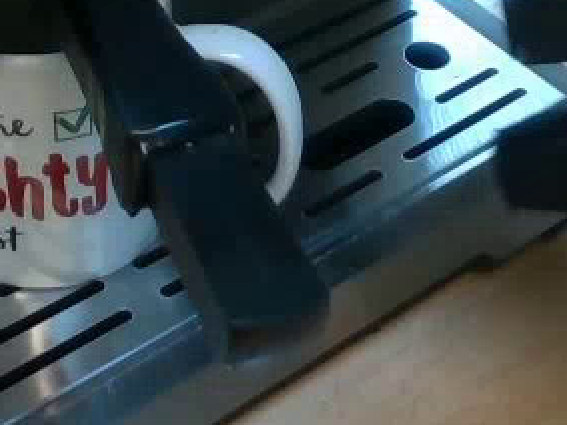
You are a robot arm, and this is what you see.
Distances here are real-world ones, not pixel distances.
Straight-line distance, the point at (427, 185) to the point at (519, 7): 9.1 cm.
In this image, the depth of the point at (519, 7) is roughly 36.4 cm.
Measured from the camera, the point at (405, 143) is 45.1 cm away.
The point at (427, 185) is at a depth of 43.6 cm.
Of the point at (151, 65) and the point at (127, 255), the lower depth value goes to the point at (151, 65).
